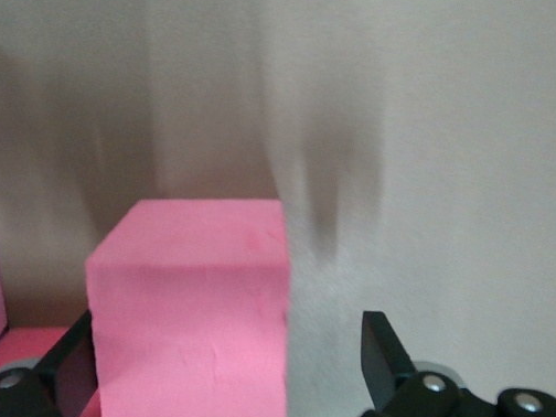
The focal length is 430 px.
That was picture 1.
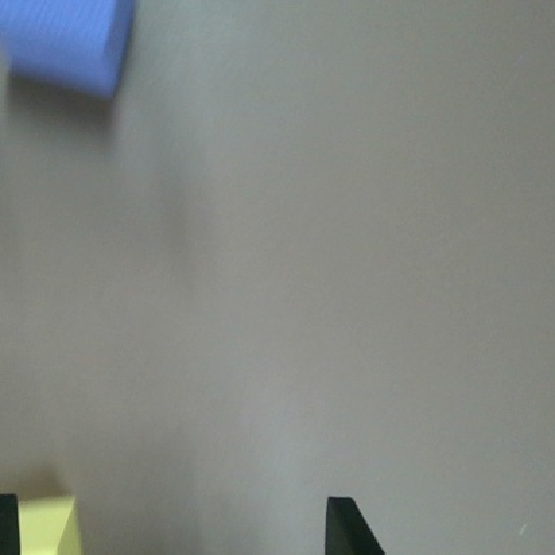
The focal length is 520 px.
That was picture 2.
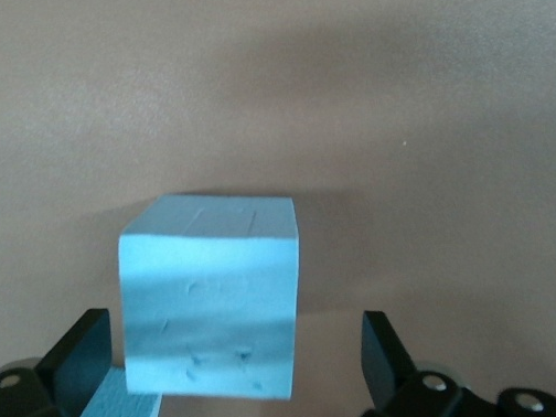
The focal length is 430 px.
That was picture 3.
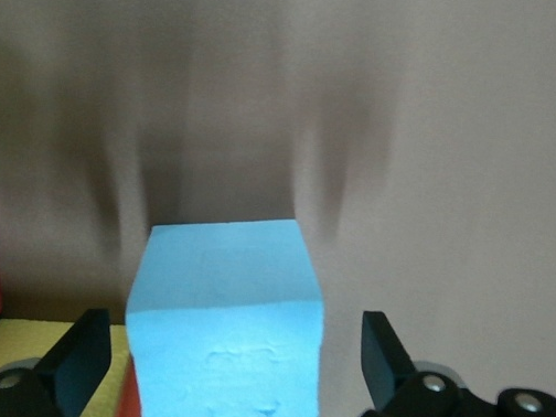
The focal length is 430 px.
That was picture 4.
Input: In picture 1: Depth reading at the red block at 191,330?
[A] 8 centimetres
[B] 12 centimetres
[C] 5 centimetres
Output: [B] 12 centimetres
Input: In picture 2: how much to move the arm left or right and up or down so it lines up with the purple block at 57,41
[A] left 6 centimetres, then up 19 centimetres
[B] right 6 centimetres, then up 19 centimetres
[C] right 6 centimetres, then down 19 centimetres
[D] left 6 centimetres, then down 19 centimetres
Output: [A] left 6 centimetres, then up 19 centimetres
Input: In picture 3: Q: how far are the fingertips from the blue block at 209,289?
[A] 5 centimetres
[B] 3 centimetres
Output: [B] 3 centimetres
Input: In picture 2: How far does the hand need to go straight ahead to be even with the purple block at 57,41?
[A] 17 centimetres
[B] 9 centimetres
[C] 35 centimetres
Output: [B] 9 centimetres
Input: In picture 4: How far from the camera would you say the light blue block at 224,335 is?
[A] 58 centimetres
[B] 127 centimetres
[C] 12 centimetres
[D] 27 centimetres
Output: [C] 12 centimetres
